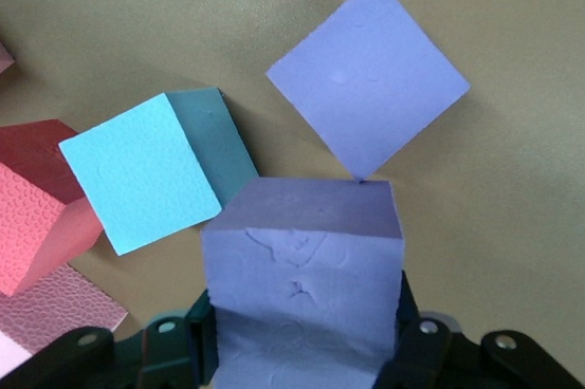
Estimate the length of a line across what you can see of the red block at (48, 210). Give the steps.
Actual size ≈ 8.6 cm
Endpoints: (48, 121), (48, 273)
Size in the image = 273 - 121 = 152 px
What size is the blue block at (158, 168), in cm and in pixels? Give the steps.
Actual size ≈ 8.0 cm
Endpoints: (90, 202), (236, 131)
Size in the image = √((236 - 90)² + (202 - 131)²) = 162 px
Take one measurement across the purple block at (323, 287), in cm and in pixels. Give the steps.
Actual size ≈ 5.8 cm
Endpoints: (208, 287), (400, 287)
Size in the image = 400 - 208 = 192 px
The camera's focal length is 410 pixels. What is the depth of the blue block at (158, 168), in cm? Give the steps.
Depth = focal length × actual size / size in the image = 410 × 8.0 / 162 = 20.2 cm
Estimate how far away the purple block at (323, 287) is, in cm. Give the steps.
Depth = focal length × actual size / size in the image = 410 × 5.8 / 192 = 12.4 cm
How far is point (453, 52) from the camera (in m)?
0.223
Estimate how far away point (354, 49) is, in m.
0.162
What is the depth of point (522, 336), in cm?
10.7
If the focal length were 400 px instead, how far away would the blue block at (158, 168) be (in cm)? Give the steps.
Depth = focal length × actual size / size in the image = 400 × 8.0 / 162 = 19.8 cm
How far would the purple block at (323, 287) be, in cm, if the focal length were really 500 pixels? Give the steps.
Depth = focal length × actual size / size in the image = 500 × 5.8 / 192 = 15.1 cm
